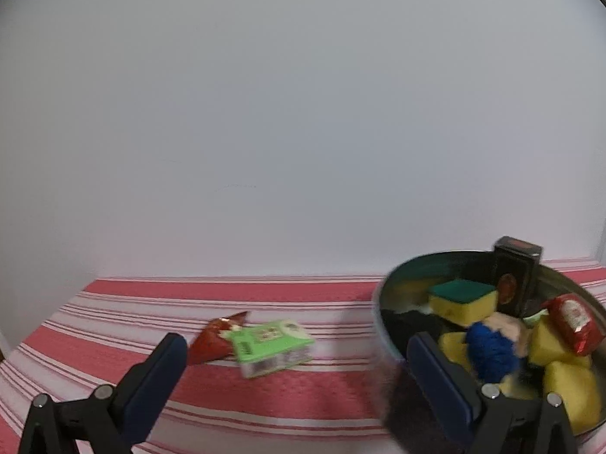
If I flick the red snack bag at (209, 347) sideways toward whichever left-or-right border of the image is farthest, does it go right or left?
(A) left (B) right
(B) right
Of the left or right border of the picture, which does the red snack bag at (209, 347) sit away from?
(A) left (B) right
(B) right
